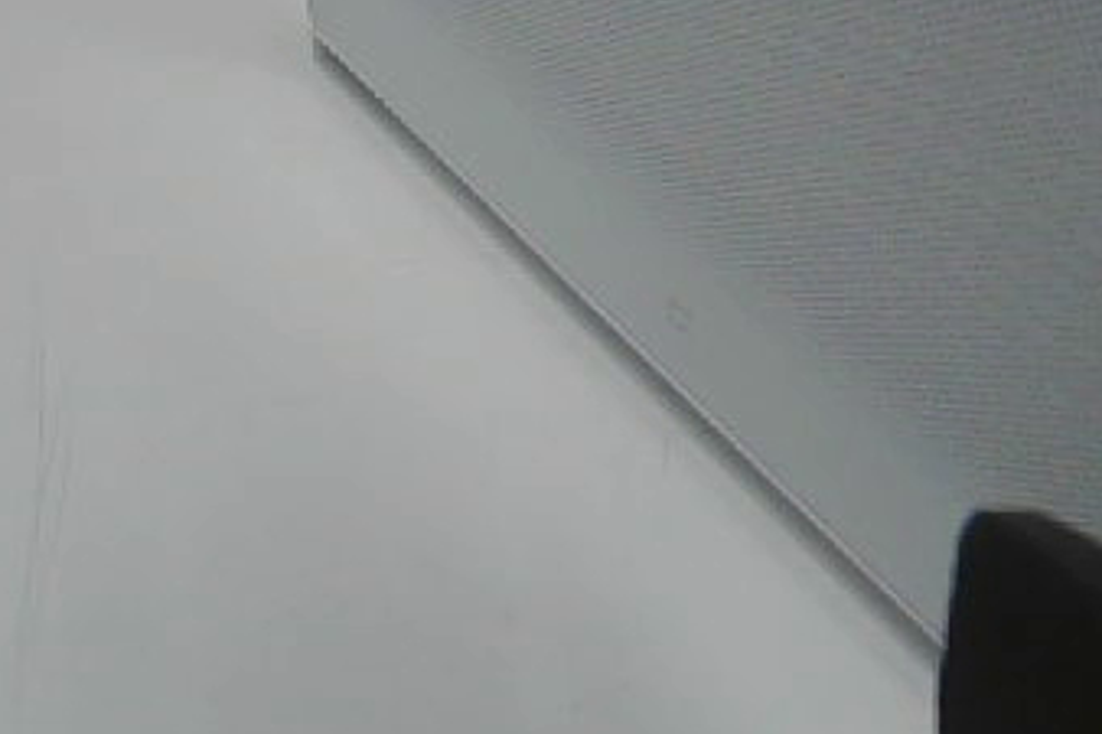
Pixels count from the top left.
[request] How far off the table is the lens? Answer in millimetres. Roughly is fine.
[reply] 364
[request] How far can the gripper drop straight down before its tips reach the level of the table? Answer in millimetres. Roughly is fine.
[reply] 253
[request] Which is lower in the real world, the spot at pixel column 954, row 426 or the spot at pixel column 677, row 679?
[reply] spot at pixel column 677, row 679
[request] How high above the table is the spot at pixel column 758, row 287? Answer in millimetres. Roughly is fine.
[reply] 65
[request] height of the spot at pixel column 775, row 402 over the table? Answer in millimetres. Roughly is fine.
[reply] 35
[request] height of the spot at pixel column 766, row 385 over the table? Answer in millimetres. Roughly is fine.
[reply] 37
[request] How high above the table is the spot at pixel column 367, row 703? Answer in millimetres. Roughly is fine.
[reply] 0
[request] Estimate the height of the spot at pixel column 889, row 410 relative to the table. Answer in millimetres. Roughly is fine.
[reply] 63
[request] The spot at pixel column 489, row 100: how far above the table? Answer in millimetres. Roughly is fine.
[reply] 48
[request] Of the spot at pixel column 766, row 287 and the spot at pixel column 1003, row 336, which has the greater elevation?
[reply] spot at pixel column 1003, row 336
